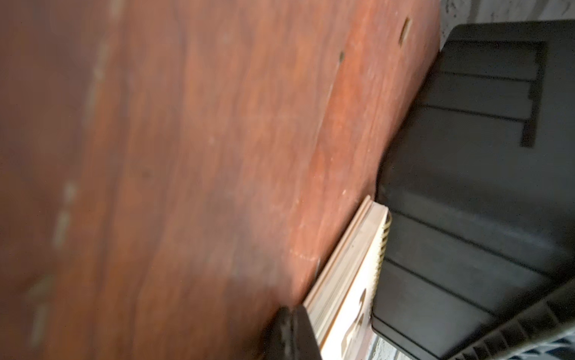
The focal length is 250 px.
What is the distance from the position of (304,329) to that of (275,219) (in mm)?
35

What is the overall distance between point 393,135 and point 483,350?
16.2cm

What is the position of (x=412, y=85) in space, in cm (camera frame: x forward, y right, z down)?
(15.8, 8.0, -5.7)

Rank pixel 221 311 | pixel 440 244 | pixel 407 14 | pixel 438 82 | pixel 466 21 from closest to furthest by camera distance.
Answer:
pixel 221 311 < pixel 407 14 < pixel 440 244 < pixel 438 82 < pixel 466 21

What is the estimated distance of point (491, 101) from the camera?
0.150m

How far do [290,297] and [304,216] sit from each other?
31 millimetres

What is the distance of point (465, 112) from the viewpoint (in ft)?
0.500

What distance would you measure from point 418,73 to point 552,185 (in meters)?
0.090

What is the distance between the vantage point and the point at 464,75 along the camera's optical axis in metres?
0.171

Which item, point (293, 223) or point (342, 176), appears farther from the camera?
point (342, 176)

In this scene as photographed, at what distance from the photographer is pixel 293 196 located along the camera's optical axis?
7.6cm

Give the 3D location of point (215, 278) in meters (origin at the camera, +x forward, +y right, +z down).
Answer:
(0.059, -0.016, 0.020)

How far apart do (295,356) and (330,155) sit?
5.7 cm

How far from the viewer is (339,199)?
0.109 m

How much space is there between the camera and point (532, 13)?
18.9 cm

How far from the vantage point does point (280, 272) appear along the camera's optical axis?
0.084m

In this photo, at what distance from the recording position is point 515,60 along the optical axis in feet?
0.534

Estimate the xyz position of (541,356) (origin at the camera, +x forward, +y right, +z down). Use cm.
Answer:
(16.0, 15.9, 10.3)

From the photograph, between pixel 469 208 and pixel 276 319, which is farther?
pixel 469 208

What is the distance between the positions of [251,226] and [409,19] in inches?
4.51

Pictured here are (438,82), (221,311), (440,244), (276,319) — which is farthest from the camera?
(438,82)

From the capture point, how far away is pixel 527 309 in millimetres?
133

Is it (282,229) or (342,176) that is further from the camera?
(342,176)
